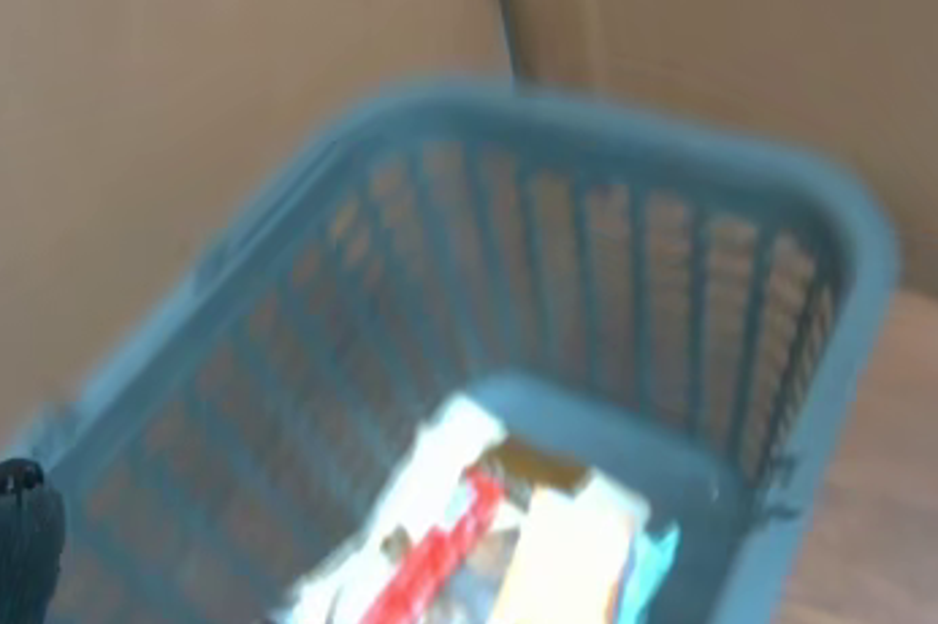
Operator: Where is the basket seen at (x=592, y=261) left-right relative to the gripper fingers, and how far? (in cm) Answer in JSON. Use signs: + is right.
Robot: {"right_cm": 4.7}
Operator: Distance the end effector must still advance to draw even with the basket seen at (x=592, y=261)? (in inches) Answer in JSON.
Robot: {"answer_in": 15.2}
